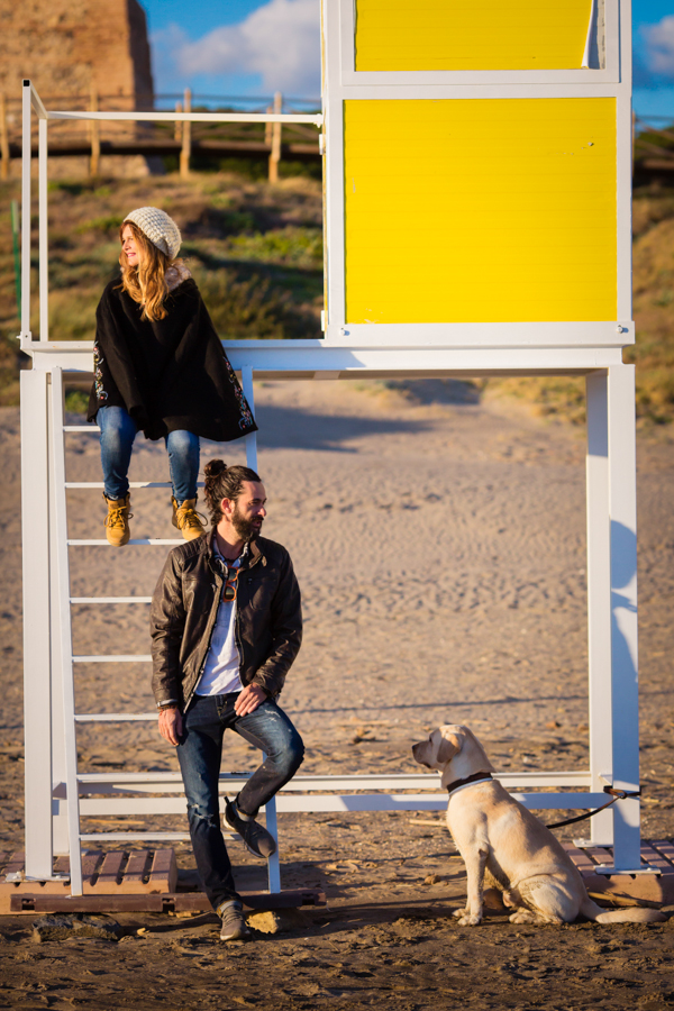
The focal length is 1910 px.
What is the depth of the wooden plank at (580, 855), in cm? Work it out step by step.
Endpoints: (568, 842), (591, 871)
Physical span ≈ 19.5 cm
Span in the image = √((591 − 568)² + (871 − 842)²) = 37 px
Distance from the camera = focal length × physical span / span in the image = 1910 × 19.5 / 37 = 1006.6 cm
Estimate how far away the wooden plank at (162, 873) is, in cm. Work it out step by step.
Endpoints: (167, 848), (162, 893)
Physical span ≈ 22.6 cm
Span in the image = √((167 − 162)² + (893 − 848)²) = 45 px
Distance from the camera = focal length × physical span / span in the image = 1910 × 22.6 / 45 = 959.2 cm
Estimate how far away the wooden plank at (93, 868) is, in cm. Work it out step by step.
Endpoints: (92, 850), (92, 886)
Physical span ≈ 18.3 cm
Span in the image = 886 − 850 = 36 px
Distance from the camera = focal length × physical span / span in the image = 1910 × 18.3 / 36 = 970.9 cm
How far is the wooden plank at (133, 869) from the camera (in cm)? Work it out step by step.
Endpoints: (133, 851), (133, 893)
Physical span ≈ 21.4 cm
Span in the image = 893 − 851 = 42 px
Distance from the camera = focal length × physical span / span in the image = 1910 × 21.4 / 42 = 973.2 cm
